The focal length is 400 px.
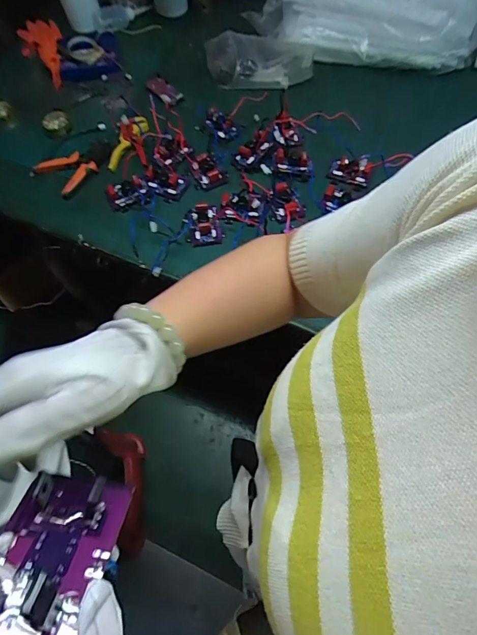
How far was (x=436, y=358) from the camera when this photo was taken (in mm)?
201

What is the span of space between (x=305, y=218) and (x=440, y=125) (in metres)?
0.563

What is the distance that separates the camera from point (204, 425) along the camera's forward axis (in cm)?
133.6

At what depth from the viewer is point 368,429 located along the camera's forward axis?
218mm

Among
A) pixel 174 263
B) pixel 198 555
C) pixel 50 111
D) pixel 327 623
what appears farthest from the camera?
pixel 198 555

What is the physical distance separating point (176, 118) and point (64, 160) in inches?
11.41

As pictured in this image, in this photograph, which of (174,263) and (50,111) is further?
(50,111)

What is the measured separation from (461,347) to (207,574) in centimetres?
126.0

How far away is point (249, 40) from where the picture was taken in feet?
3.271

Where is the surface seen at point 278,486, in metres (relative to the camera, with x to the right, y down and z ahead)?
(0.026, 0.109, 0.254)

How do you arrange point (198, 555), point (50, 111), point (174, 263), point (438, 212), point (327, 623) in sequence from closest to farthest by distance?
1. point (327, 623)
2. point (438, 212)
3. point (174, 263)
4. point (50, 111)
5. point (198, 555)

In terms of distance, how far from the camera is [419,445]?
0.192 metres

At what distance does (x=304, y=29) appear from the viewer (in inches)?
40.25

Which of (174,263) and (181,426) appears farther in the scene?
(181,426)

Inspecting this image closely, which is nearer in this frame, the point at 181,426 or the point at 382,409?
the point at 382,409

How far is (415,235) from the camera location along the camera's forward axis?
0.228 meters

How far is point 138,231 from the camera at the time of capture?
2.798 feet

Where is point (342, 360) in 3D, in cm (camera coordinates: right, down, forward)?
(6.4, 2.7, 24.4)

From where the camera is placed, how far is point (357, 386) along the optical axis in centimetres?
23.1

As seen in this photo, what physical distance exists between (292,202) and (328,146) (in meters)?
0.214

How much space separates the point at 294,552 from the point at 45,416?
153mm

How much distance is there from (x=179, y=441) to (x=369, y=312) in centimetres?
116.9

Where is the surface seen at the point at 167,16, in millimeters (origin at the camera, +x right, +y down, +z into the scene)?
(-206, -876, 1148)
